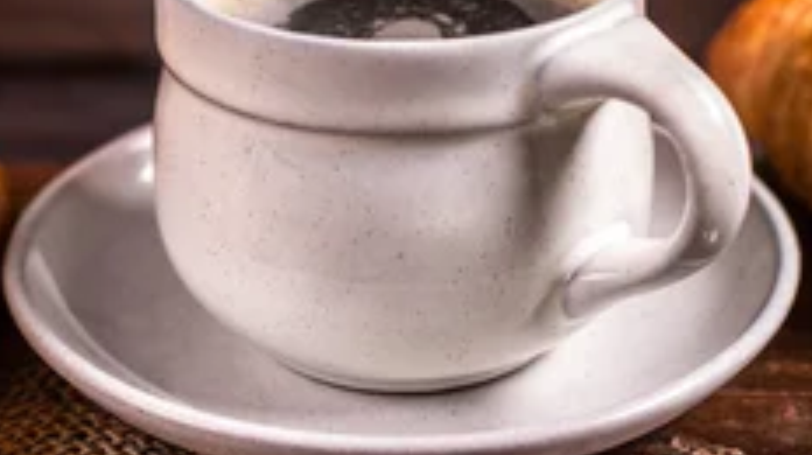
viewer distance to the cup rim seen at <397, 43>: 55.9 centimeters
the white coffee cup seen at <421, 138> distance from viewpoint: 56.7 centimeters
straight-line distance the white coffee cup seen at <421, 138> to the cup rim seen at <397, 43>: 1.7 centimeters
